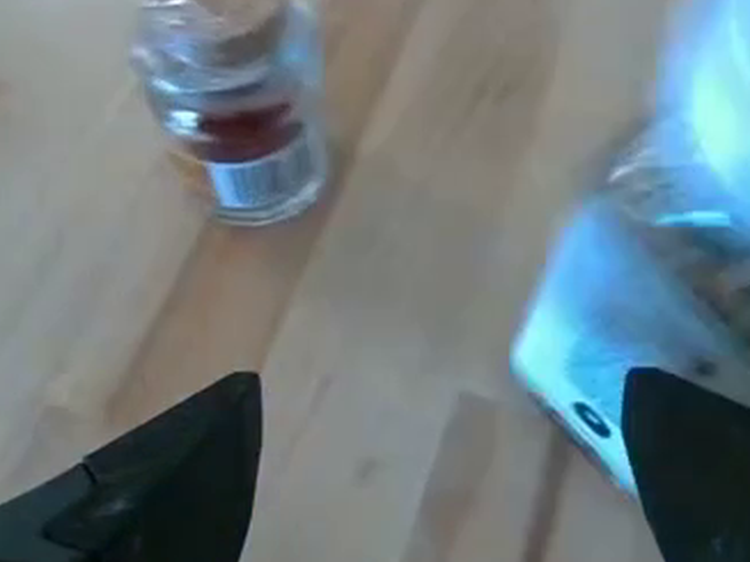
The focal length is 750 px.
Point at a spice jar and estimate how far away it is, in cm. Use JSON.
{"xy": [228, 47], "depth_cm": 14.5}
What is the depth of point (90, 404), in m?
0.170
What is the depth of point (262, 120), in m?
0.160
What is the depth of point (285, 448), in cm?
16.5
